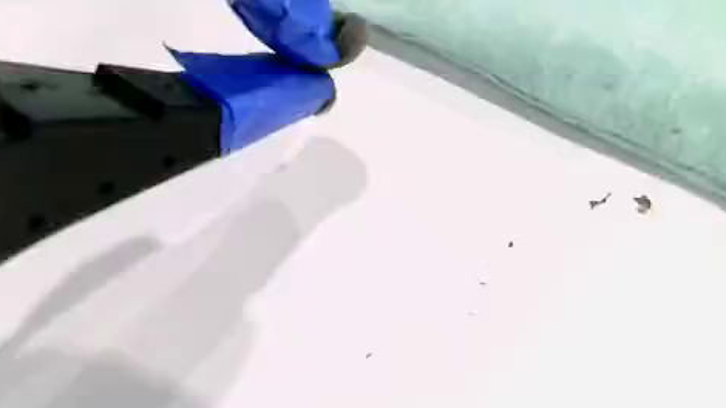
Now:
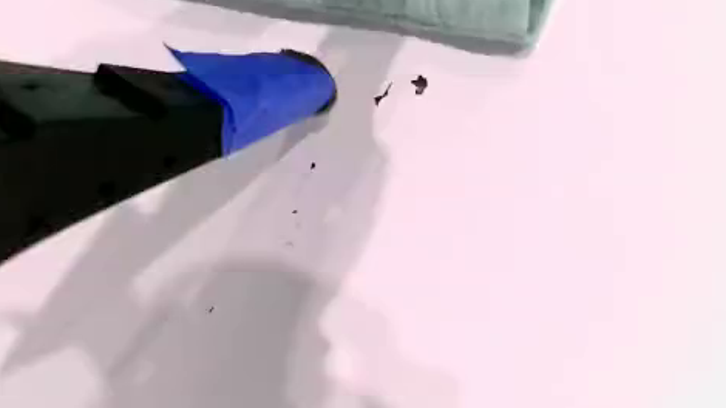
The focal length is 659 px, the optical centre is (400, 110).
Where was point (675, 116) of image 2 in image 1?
out of view
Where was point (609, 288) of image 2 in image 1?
out of view
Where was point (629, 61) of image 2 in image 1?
out of view
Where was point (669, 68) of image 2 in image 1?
out of view
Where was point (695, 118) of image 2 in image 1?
out of view
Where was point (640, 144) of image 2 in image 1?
out of view
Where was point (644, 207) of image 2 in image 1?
out of view
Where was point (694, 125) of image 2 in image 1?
out of view
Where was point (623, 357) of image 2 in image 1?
out of view
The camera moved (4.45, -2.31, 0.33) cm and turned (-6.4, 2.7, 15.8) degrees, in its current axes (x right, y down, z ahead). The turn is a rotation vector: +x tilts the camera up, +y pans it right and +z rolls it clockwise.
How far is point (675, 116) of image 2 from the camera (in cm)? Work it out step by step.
Match in image 1: out of view, so can't triangulate
Depth ≈ 12.5 cm
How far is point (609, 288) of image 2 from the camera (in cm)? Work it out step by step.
Match in image 1: out of view, so can't triangulate
Depth ≈ 11.6 cm
